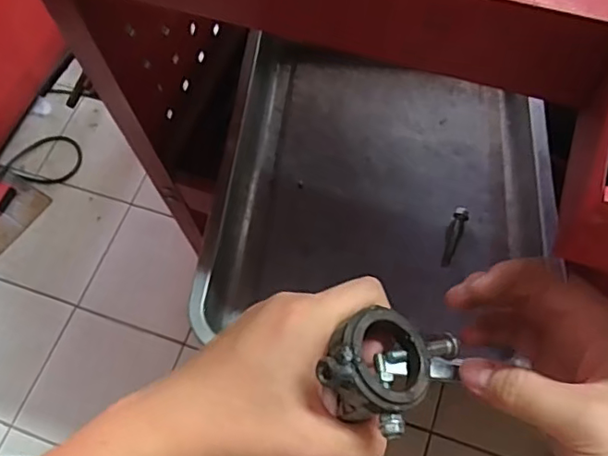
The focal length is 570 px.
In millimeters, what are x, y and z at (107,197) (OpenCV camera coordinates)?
(-348, -55, 1012)

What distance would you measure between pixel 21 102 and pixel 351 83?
729 mm

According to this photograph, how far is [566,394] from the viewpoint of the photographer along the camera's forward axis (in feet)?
0.841

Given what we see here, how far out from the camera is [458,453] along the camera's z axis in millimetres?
810

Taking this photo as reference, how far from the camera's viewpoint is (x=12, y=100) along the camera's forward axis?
40.87 inches

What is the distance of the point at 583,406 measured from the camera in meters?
0.250

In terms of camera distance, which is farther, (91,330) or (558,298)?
(91,330)

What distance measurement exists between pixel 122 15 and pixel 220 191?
157 mm

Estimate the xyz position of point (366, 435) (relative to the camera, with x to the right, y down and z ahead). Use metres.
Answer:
(0.031, 0.102, 0.281)

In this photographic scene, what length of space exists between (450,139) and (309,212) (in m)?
0.162

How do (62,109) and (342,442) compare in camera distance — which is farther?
(62,109)

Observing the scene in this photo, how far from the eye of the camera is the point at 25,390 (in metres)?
0.886

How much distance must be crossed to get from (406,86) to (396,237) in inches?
6.94

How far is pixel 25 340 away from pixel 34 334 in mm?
16

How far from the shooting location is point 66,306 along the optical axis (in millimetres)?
934

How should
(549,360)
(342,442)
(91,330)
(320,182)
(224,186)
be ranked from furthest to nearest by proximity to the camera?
(91,330) > (320,182) > (224,186) > (549,360) > (342,442)

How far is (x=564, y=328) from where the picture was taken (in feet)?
0.946

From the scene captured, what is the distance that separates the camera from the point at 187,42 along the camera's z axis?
55.7 centimetres

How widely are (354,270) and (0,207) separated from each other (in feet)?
2.482

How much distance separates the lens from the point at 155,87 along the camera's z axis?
514mm

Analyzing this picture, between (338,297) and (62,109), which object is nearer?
(338,297)

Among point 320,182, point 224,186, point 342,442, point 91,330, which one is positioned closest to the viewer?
point 342,442

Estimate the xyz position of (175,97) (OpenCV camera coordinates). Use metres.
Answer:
(-0.127, -0.129, 0.563)
